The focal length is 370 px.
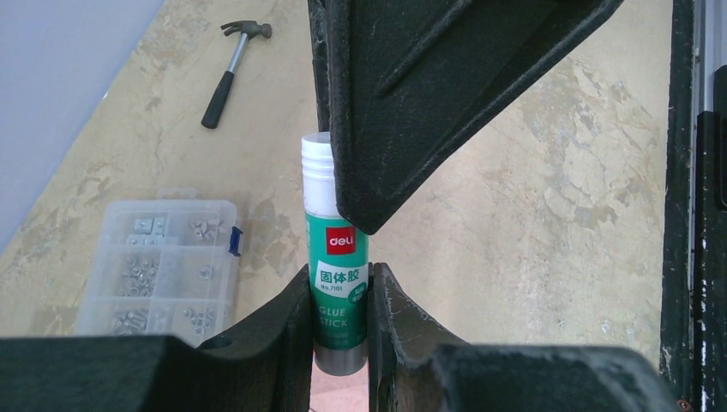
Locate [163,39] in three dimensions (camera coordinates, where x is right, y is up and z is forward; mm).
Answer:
(-288, 238, 510)

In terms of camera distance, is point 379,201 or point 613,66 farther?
point 613,66

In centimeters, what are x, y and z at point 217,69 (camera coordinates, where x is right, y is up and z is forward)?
(-20.3, 18.7, 49.0)

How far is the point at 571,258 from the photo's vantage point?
0.396 meters

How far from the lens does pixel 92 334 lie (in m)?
0.351

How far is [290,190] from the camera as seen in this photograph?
0.428m

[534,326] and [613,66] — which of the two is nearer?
[534,326]

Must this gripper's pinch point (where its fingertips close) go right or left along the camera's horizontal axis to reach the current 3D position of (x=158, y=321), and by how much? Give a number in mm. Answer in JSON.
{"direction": "left", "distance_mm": 194}

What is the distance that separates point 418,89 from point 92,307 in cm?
41.2

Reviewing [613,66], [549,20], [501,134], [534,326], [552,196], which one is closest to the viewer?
[549,20]

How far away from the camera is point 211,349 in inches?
2.67

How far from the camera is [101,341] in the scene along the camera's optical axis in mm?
34

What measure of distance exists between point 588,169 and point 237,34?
19.27 inches

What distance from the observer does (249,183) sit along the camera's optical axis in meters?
0.432

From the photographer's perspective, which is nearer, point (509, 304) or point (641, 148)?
point (509, 304)

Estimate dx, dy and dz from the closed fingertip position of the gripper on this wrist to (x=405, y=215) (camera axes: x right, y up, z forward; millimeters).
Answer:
(48, 18, 268)

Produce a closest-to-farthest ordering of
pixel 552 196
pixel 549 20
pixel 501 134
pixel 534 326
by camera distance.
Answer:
pixel 549 20 < pixel 534 326 < pixel 552 196 < pixel 501 134

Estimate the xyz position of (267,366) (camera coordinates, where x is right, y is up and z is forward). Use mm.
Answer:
(-17, -27, 63)

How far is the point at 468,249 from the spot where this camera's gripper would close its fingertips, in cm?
27.9

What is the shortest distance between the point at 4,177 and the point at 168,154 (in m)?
0.164

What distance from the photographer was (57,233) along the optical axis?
41.6 cm

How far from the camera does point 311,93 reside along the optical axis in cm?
47.4

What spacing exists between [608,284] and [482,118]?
1.274ft

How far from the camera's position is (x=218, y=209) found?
1.240ft

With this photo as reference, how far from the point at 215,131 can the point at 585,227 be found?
1.477 feet

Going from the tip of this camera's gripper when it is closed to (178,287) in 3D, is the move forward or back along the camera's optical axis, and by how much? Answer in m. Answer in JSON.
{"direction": "forward", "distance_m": 0.206}

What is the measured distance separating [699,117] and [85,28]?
0.760 metres
